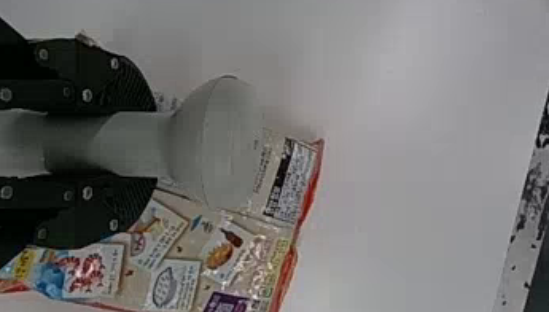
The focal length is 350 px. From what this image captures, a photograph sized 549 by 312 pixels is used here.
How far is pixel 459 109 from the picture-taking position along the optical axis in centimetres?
37.3

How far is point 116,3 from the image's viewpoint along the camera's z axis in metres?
0.241

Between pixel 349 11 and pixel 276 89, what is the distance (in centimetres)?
10.4

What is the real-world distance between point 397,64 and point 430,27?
5.9cm

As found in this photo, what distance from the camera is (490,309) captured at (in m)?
0.413

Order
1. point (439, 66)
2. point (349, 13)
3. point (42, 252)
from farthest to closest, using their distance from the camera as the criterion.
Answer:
1. point (439, 66)
2. point (349, 13)
3. point (42, 252)

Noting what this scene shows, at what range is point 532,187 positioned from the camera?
5.270 ft

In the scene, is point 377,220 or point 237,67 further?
point 377,220

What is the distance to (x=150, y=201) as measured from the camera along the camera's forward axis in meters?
0.210

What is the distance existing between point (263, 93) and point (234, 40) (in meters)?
0.048

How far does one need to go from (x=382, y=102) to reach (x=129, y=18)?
234 mm

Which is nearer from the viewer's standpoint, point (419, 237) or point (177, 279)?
point (177, 279)

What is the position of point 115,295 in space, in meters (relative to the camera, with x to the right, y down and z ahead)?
(-0.098, 0.086, 0.212)

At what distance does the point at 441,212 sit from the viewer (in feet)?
1.226

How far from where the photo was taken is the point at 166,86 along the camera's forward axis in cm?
25.8

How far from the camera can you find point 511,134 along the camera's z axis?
407mm

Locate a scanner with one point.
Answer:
[220,144]

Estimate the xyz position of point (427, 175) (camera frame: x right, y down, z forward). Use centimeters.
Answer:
(15.8, 2.0, 36.3)
